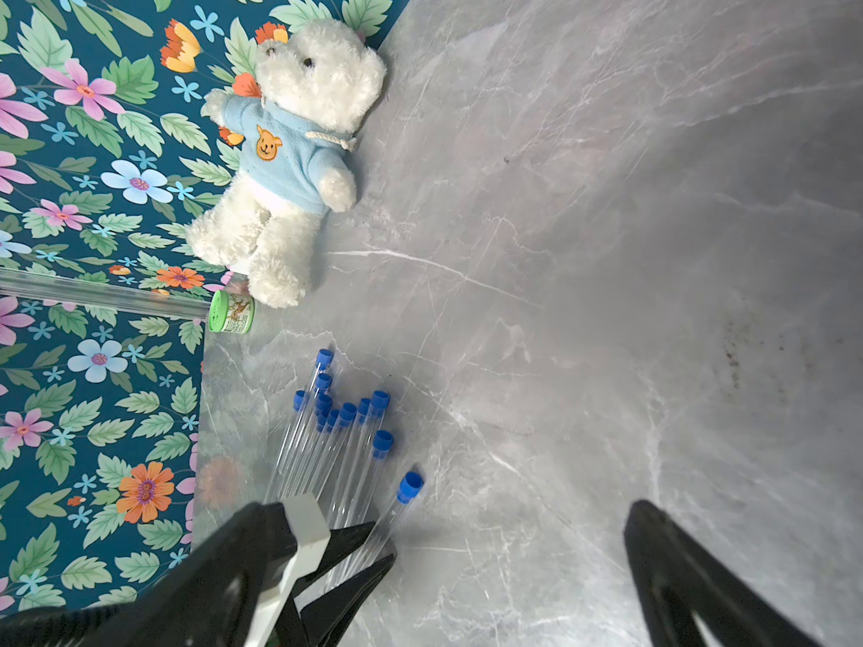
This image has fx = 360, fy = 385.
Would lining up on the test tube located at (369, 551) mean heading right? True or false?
False.
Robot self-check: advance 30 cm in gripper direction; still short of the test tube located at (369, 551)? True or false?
False.
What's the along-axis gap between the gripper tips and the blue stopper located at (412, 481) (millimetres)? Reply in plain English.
Ignoring sideways offset, the blue stopper located at (412, 481) is ahead of the fingertips along the gripper's pointing direction by 135 mm.
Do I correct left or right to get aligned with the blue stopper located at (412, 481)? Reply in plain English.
Measured against the claw, the blue stopper located at (412, 481) lies left.
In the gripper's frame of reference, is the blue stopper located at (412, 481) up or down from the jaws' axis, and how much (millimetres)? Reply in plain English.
In the end effector's frame, the vertical correction needed to align with the blue stopper located at (412, 481) is 145 mm down.
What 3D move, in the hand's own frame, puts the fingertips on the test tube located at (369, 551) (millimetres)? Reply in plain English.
Using the gripper's own axes, the move from the fingertips to the test tube located at (369, 551) is 61 mm left, 222 mm down and 132 mm forward.
